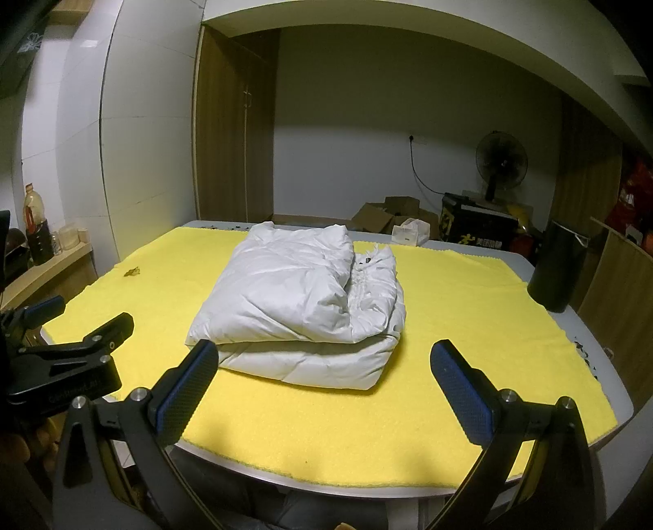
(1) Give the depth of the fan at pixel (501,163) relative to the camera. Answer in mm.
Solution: I'd estimate 1298 millimetres.
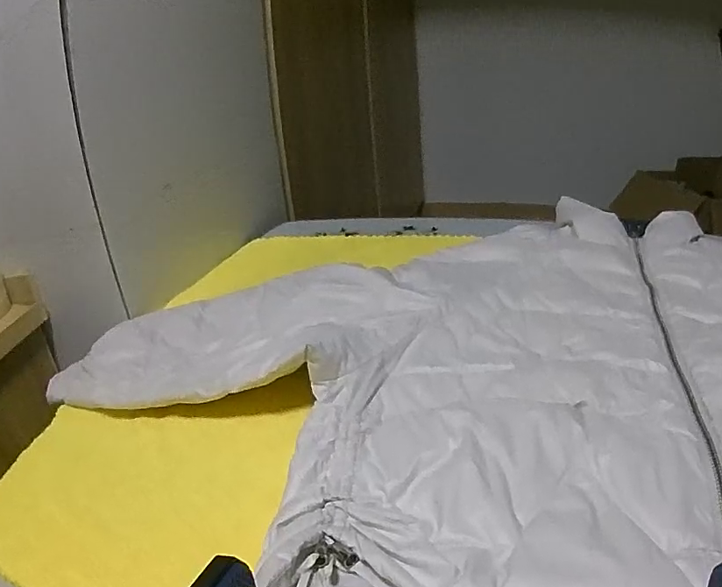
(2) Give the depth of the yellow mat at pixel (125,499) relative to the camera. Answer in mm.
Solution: I'd estimate 398 millimetres.
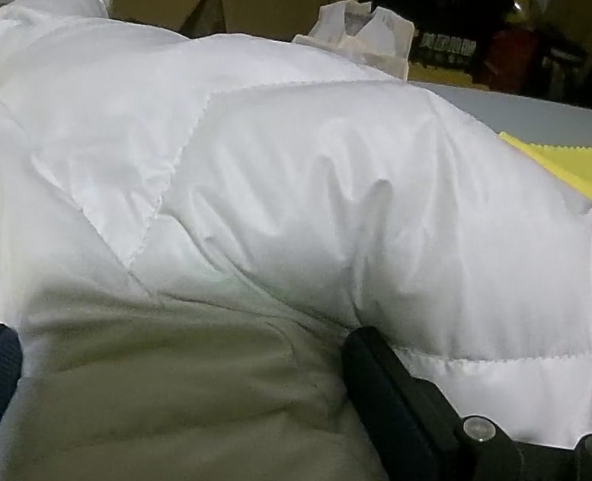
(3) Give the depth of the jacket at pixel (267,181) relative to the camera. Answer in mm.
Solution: I'd estimate 125 millimetres.
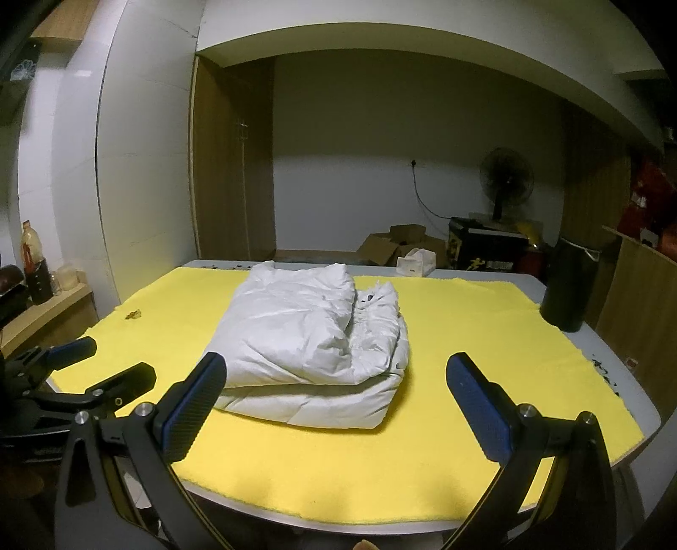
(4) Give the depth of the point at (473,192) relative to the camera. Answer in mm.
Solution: I'd estimate 1772 millimetres.
